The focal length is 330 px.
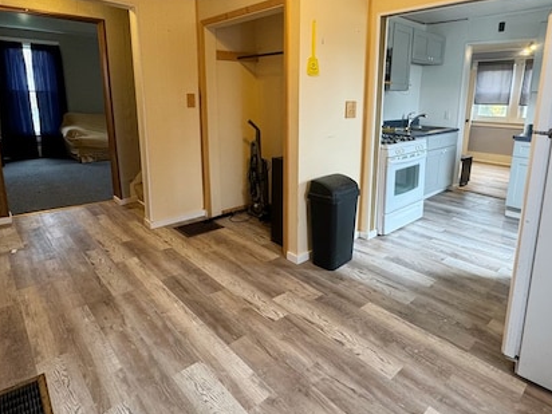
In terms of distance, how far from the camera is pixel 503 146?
6.29 meters

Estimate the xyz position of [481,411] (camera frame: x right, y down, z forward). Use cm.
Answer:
(97, 94, 159)

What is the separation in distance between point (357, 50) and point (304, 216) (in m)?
1.57

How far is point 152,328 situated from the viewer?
2.25 m

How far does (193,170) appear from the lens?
3924mm

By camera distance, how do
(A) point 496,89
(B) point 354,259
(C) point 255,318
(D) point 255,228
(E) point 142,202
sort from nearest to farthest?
(C) point 255,318, (B) point 354,259, (D) point 255,228, (E) point 142,202, (A) point 496,89

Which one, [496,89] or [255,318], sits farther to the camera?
[496,89]

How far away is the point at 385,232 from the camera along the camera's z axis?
3.43 metres

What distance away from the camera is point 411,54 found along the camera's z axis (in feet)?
13.3

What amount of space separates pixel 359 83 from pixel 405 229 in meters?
1.69

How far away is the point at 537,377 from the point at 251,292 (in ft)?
5.77

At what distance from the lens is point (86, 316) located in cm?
237

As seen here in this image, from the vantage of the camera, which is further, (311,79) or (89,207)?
(89,207)

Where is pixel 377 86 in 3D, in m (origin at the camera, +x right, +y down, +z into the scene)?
(0.97, -1.16, 2.91)

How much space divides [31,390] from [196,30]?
3246 mm

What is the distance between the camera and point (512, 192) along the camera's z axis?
380cm

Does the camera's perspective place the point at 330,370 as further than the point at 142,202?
No

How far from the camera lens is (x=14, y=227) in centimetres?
382

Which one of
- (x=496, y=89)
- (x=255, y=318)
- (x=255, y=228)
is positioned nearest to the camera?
(x=255, y=318)

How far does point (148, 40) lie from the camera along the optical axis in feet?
10.5

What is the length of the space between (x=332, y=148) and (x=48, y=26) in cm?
644

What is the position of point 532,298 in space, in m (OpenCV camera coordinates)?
(1.28, 0.44, 1.59)

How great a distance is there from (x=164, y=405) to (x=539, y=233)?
6.39ft
